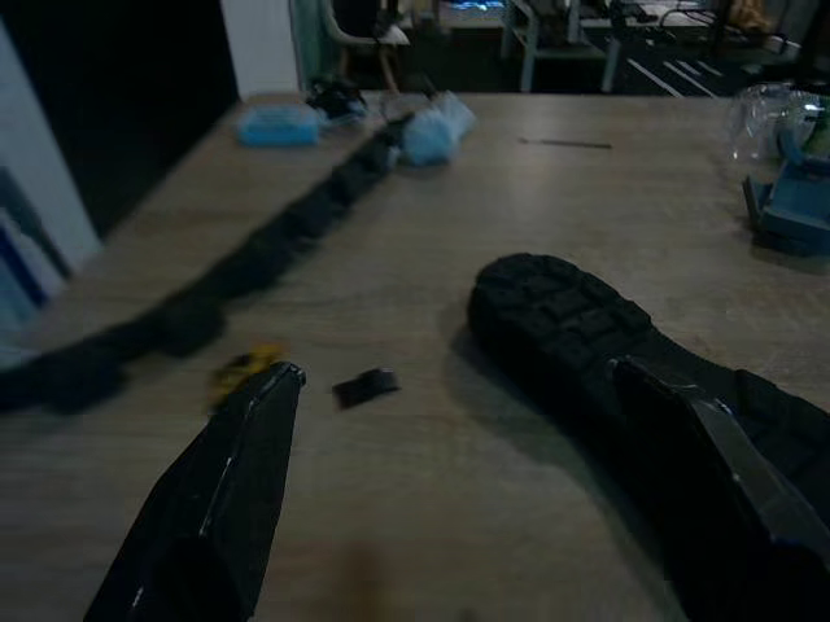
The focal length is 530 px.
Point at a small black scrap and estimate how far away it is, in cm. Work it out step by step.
Pixel: (365, 385)
Edge pixels: (335, 398), (394, 375)
Size in the image = √((394 - 335)² + (398 - 375)²) = 63 px
Real size ≈ 3.5 cm
Distance from the camera = focal length · real size / size in the image = 530 · 3.5 / 63 = 29.4 cm
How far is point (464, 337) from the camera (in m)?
0.327
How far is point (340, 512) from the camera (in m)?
0.235
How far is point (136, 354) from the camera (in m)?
0.307
